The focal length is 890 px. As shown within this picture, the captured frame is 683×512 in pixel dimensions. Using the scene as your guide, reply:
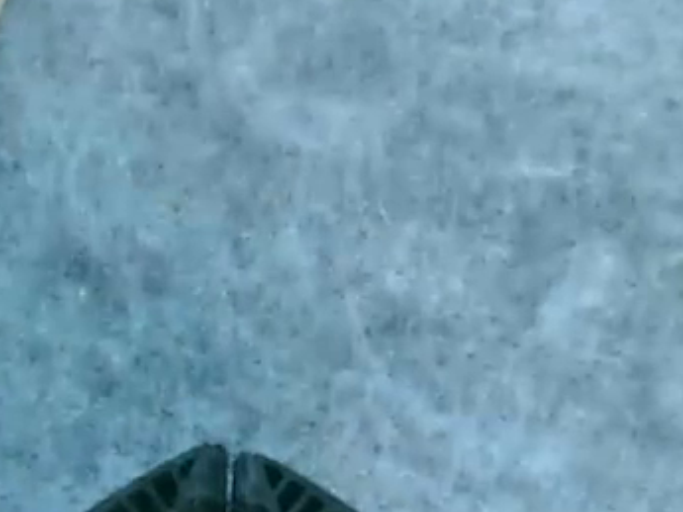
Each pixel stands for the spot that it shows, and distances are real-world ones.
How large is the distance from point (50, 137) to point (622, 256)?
3.55 inches

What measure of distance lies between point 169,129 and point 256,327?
0.113ft

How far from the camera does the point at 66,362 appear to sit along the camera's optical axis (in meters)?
0.133

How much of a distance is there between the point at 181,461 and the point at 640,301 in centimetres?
7.2

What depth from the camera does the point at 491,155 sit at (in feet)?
0.458

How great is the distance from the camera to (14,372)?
5.22 inches

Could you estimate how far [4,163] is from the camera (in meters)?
0.139

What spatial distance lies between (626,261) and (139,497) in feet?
0.259

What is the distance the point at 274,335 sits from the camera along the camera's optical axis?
135 millimetres

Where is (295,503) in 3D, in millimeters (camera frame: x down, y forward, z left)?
(31, 111, 6)

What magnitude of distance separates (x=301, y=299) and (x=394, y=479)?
3.0 cm

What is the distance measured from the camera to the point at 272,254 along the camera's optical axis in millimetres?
137

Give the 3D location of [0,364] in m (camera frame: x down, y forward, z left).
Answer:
(0.017, 0.133, 0.052)

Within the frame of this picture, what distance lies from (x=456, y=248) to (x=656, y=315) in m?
0.031

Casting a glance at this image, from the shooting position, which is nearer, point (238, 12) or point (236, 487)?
point (236, 487)

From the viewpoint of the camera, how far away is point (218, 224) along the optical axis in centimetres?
13.8

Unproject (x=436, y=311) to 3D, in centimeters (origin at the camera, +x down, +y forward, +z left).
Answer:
(0.8, 13.6, -1.4)

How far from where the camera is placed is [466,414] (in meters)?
0.133

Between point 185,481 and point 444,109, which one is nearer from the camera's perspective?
point 185,481

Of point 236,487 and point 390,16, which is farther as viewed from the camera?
point 390,16

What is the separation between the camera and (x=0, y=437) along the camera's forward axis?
131 mm
